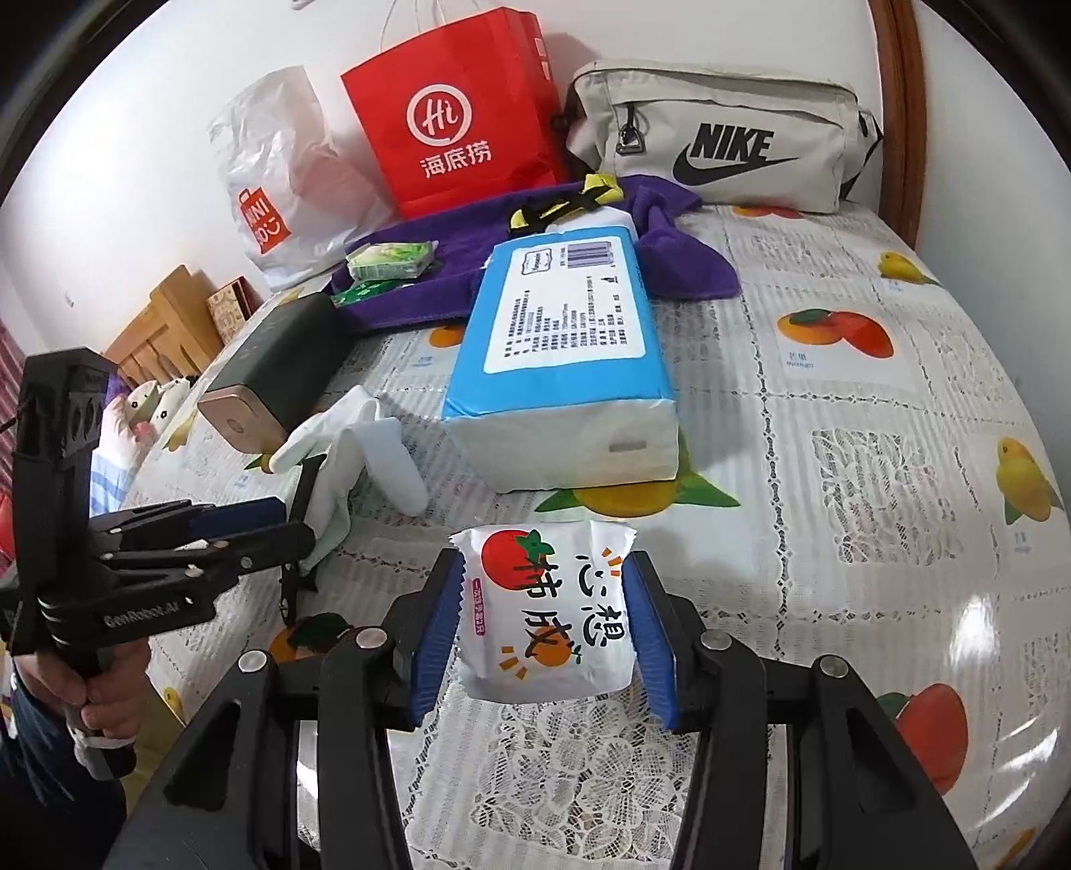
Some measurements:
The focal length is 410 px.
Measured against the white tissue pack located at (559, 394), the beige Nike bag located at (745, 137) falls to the right in the image.
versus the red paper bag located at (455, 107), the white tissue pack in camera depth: closer
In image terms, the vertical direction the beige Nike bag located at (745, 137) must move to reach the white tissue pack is down.
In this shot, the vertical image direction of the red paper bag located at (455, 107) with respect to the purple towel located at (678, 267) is up.
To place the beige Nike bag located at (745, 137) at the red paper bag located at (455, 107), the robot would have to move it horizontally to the left in the image.
